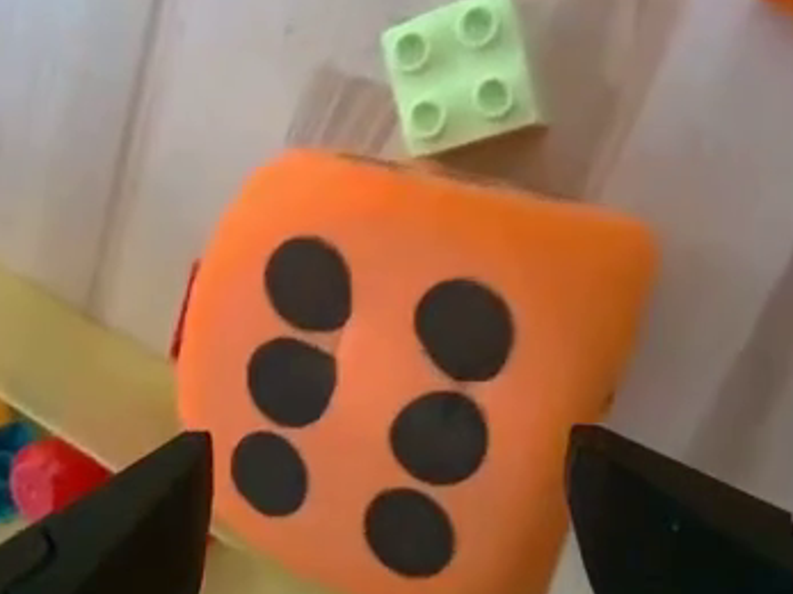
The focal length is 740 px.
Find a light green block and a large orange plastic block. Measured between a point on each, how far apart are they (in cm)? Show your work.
Light green block: pixel (455, 51), depth: about 17.1 cm
Large orange plastic block: pixel (419, 300), depth: about 12.3 cm
Gap across the image: about 6.2 cm
Depth gap = 17.1 - 12.3 = 4.8 cm
Straight-line distance = sqrt(gap across the image^2 + depth gap^2) = sqrt(6.2^2 + 4.8^2) = 7.8 cm
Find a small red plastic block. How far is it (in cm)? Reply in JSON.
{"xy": [58, 474], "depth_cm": 22.4}
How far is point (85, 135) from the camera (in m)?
0.246
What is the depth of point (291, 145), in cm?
21.4
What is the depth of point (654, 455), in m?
0.094
